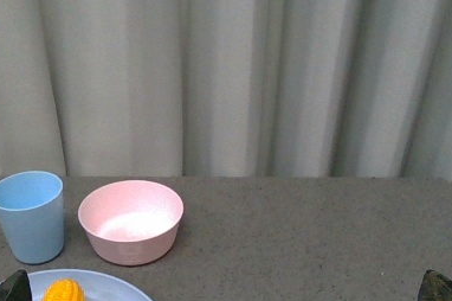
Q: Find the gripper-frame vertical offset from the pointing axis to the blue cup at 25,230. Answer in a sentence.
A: The up/down move of the end effector in its own frame that lines it up with the blue cup at 25,230 is 227 millimetres down.
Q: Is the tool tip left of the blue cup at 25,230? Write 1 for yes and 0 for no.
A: 0
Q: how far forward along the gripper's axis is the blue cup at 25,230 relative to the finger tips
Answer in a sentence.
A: Measured along the approach axis, the fingertips are short of the blue cup at 25,230 by 323 millimetres.
